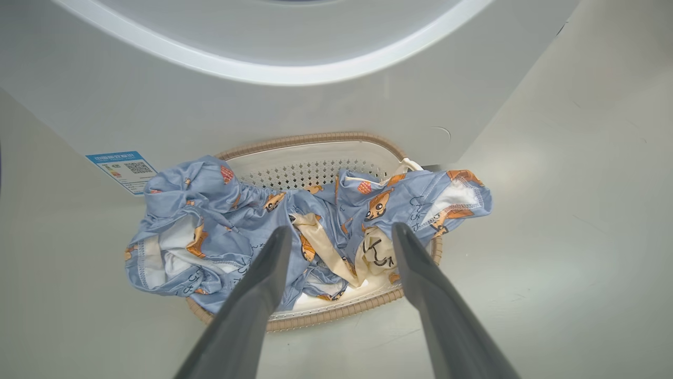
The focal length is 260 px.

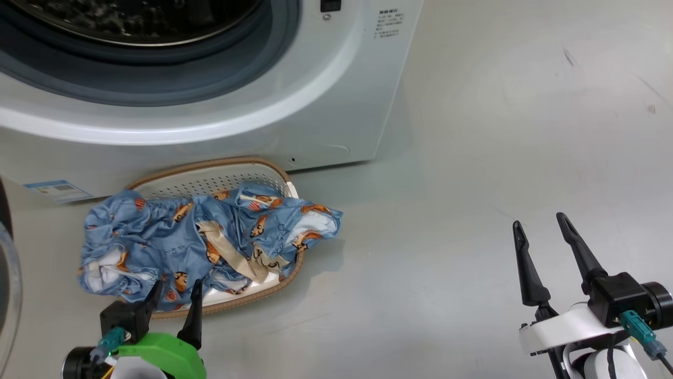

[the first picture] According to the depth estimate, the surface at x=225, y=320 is 6.7cm from the camera.
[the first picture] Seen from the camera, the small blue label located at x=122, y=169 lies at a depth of 35.6cm.
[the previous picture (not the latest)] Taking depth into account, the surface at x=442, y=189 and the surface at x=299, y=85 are 19.4cm apart.
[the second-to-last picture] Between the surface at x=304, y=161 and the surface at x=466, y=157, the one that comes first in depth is the surface at x=304, y=161.
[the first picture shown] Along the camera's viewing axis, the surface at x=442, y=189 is 27.6cm out.
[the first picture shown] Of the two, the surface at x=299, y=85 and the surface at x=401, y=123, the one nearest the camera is the surface at x=299, y=85.
